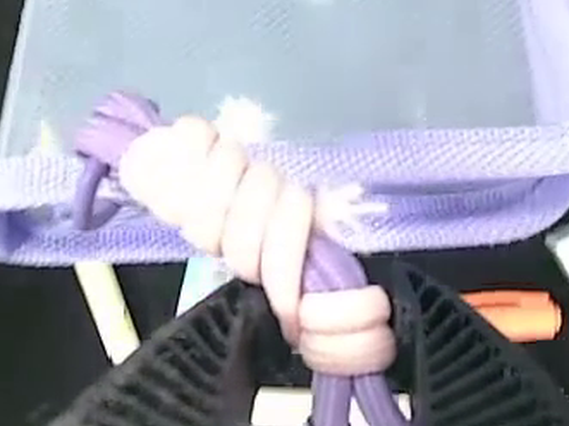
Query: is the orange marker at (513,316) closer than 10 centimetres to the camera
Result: No.
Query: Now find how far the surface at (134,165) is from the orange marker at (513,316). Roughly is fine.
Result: 17 centimetres.
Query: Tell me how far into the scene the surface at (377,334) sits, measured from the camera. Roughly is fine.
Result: 12 centimetres.
